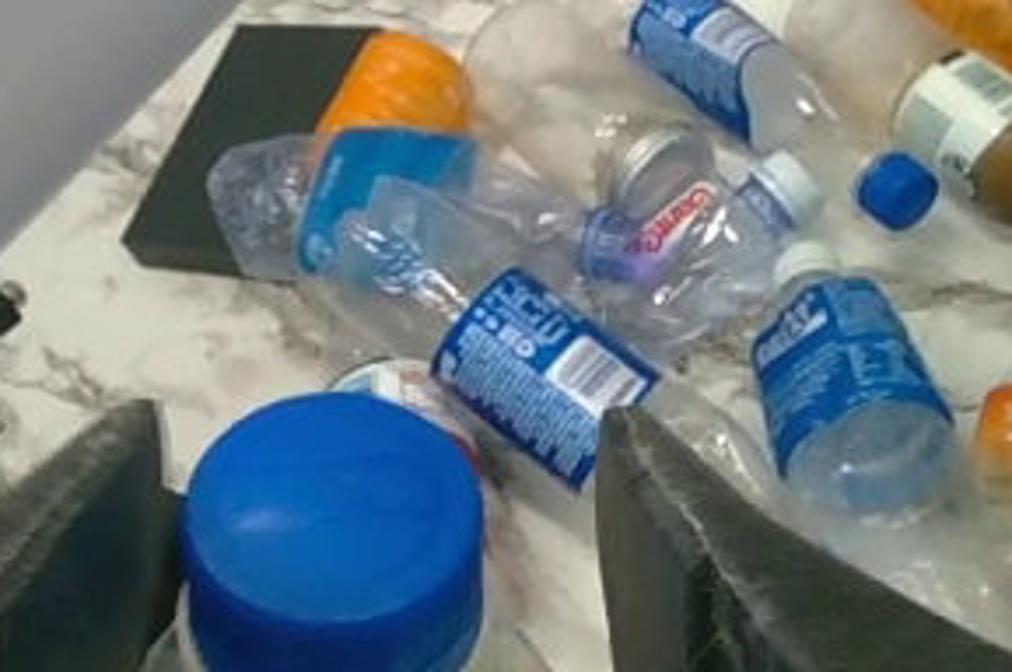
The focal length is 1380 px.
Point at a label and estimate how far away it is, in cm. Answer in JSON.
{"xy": [541, 376], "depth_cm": 52.0}
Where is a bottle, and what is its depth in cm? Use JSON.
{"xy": [873, 50], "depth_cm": 61.4}
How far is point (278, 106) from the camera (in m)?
0.757
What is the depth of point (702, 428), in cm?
51.6
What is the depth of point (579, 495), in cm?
52.6
